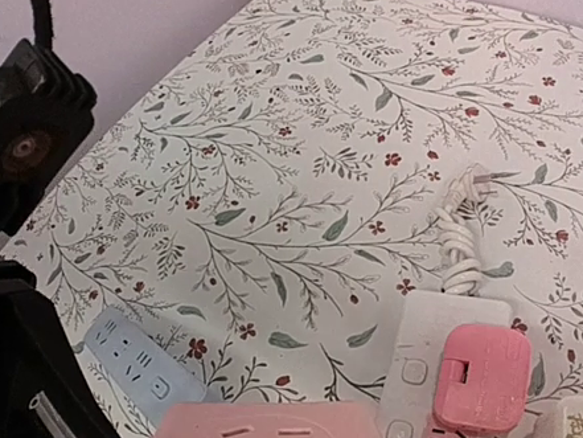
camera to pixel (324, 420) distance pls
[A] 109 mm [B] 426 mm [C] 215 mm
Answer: [A]
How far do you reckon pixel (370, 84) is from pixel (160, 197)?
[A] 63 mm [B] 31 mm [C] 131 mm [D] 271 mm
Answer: [D]
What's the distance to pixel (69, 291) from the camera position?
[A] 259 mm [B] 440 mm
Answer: [B]
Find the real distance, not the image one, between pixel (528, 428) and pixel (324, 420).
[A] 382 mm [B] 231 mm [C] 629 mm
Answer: [B]
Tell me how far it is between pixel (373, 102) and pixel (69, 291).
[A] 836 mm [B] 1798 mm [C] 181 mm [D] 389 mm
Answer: [D]
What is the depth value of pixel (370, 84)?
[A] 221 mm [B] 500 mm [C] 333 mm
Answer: [B]
